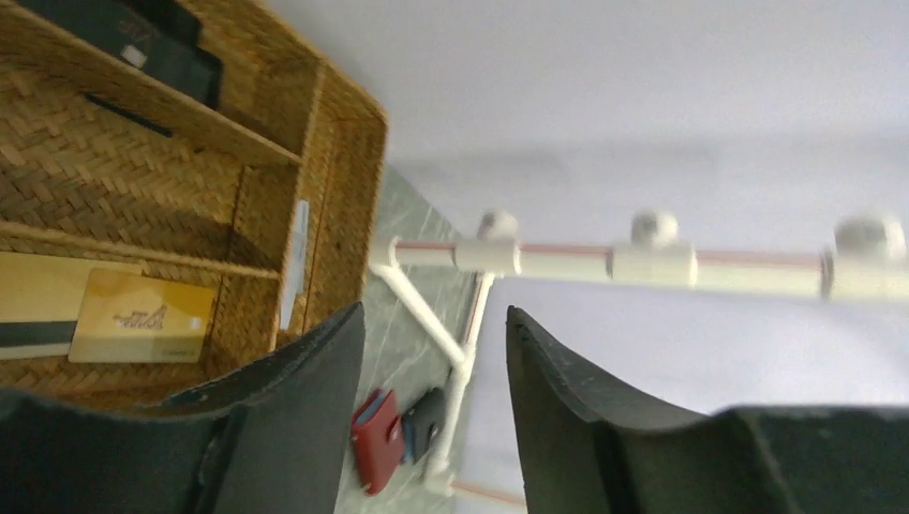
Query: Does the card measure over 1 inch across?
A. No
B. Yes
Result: B
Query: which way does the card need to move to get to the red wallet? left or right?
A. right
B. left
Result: A
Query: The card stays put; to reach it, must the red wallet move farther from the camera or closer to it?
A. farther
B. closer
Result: B
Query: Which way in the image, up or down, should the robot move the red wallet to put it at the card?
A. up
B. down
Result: A
